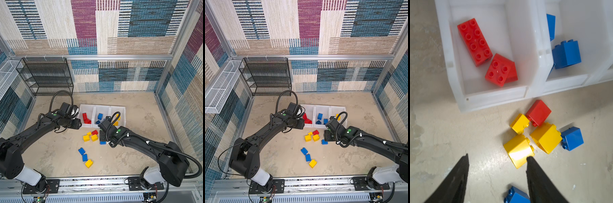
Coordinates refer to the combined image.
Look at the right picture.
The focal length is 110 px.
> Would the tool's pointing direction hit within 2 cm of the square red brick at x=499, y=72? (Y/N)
N
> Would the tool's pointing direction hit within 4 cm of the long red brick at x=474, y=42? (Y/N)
N
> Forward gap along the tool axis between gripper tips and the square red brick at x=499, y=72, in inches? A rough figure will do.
5
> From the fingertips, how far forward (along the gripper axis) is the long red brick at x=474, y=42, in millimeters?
142
